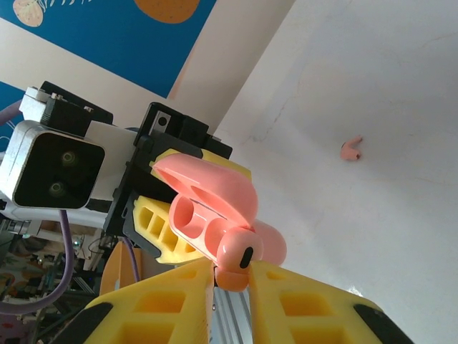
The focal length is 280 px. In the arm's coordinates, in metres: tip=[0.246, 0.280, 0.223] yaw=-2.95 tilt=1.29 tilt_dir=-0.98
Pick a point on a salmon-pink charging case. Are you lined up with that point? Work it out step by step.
Salmon-pink charging case: at (213, 208)
Going straight down, the gripper lands at: (231, 273)
Gap right in the image ~ -0.008 m
Gap up in the image ~ 0.026 m
Image right, in the arm's axes = (cos(yaw), sin(yaw)) = (cos(-2.95), sin(-2.95)) = (-0.982, -0.190)
Image up, in the arm's axes = (-sin(yaw), cos(yaw)) = (0.190, -0.982)
Move = gap right * image right + gap up * image up = -0.008 * (-0.982, -0.190) + 0.026 * (0.190, -0.982) = (0.013, -0.024) m
New position = tip + move = (0.246, 0.280) + (0.013, -0.024) = (0.259, 0.256) m
Distance to move = sqrt(0.013**2 + (-0.024)**2) = 0.027 m
Lined up (within 0.02 m)? 0.027 >= 0.02, so no
